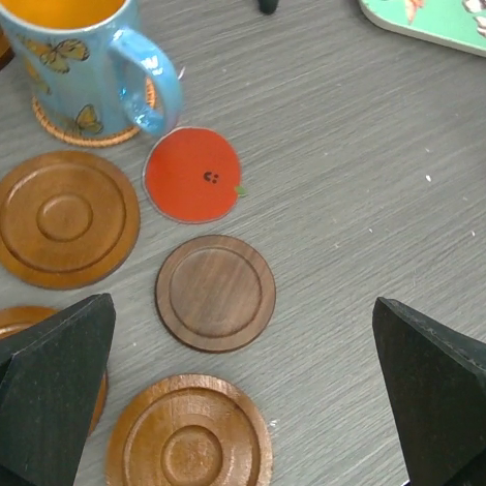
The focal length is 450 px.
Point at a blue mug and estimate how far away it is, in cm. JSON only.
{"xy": [90, 59], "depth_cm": 27.2}
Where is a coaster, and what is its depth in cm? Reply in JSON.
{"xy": [190, 442], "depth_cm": 29.8}
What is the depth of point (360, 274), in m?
0.360
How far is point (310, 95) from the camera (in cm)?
41.0
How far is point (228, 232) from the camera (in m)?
0.355
